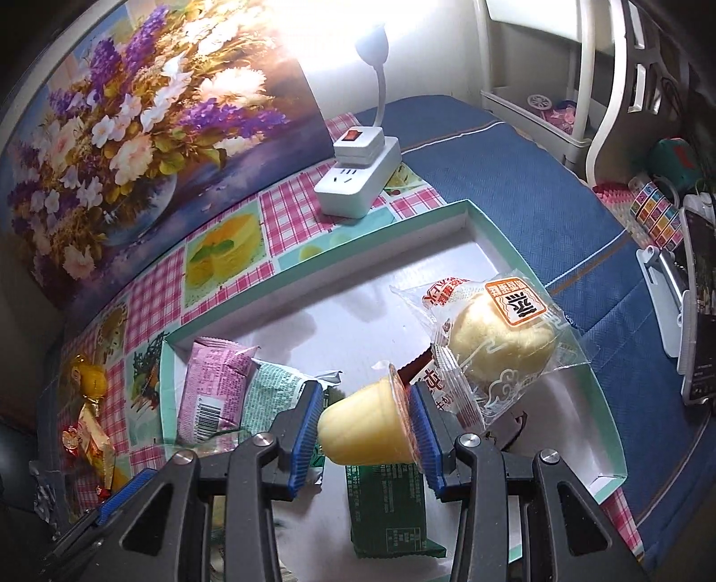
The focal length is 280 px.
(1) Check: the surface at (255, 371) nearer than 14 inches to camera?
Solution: Yep
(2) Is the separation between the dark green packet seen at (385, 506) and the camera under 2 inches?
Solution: Nope
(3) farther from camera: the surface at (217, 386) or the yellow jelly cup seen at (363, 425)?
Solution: The surface at (217, 386)
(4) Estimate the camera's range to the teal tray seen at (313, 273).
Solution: 8 inches
